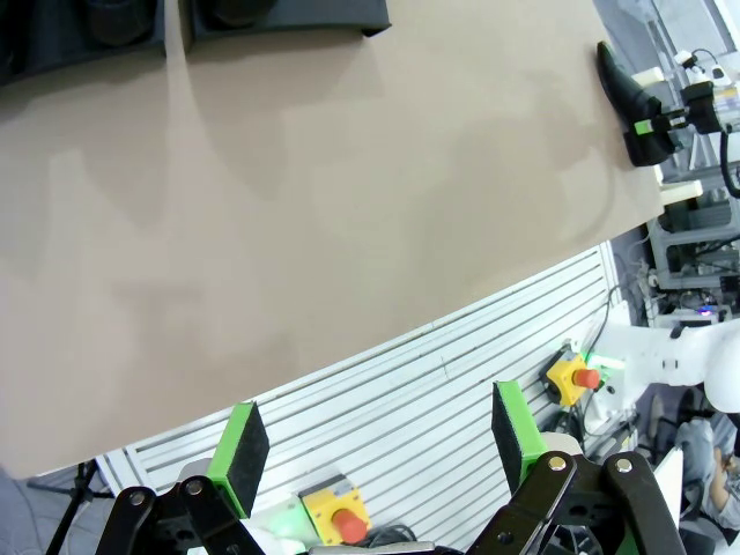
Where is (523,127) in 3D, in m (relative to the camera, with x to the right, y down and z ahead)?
(0.225, -0.234, 0.569)

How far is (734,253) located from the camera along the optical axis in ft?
5.85

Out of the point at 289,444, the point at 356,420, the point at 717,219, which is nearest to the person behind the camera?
the point at 289,444

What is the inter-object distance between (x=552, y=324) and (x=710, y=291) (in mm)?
2170

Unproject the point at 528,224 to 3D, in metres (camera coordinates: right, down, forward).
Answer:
(0.222, -0.085, 0.563)

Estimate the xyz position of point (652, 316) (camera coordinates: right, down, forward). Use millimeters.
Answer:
(1808, 202, 2281)

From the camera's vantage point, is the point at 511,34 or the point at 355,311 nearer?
the point at 355,311

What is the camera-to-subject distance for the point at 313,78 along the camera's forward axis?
1.407ft

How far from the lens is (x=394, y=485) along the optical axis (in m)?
0.62

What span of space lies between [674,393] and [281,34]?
3.24 meters

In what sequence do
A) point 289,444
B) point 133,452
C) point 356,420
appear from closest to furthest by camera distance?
point 133,452
point 289,444
point 356,420

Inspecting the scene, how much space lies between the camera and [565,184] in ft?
1.99

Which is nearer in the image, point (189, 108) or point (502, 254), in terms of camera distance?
point (189, 108)

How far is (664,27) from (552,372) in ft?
13.29

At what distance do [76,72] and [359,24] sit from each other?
0.30 m

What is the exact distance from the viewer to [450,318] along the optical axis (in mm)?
664

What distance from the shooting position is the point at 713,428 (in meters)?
1.76

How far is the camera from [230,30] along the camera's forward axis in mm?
329

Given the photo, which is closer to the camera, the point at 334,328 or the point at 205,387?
the point at 205,387

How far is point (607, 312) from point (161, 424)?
86.5 cm

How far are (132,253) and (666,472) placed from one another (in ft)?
4.06

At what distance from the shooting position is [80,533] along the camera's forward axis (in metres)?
0.98

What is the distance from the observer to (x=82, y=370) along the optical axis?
1.057 feet
